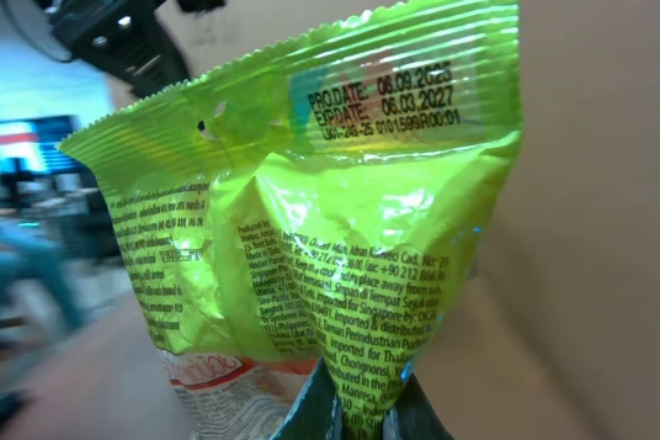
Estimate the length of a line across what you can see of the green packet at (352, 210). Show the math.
Actual size ~ 6.5 cm
Opposite edges: (273, 45), (419, 350)
Size in the image = sqrt((419 - 273)**2 + (350 - 45)**2) = 338 px
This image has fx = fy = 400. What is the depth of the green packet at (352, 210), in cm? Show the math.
Depth = focal length * actual size / size in the image = 400 * 6.5 / 338 = 7.7 cm
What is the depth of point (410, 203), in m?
0.07
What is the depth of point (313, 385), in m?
0.07
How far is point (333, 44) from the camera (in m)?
0.07
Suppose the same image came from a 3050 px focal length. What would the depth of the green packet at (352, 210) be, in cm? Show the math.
Depth = focal length * actual size / size in the image = 3050 * 6.5 / 338 = 58.7 cm
